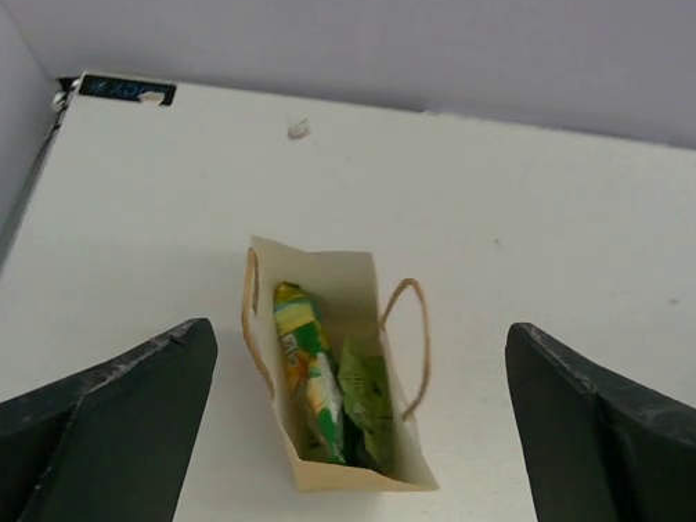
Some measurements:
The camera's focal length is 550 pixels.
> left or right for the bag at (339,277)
In this image, the bag at (339,277) sits on the gripper's left.
